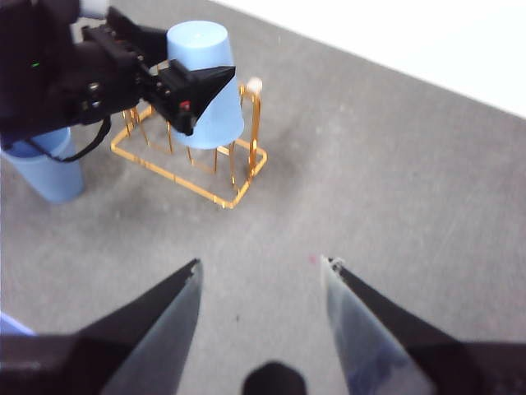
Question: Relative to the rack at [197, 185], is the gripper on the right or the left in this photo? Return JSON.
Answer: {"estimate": "right"}

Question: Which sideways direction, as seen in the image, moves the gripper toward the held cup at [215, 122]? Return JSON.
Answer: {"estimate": "left"}

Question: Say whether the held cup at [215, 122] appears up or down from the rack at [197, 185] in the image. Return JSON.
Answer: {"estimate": "up"}

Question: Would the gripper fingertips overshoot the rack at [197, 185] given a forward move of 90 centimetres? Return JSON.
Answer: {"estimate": true}

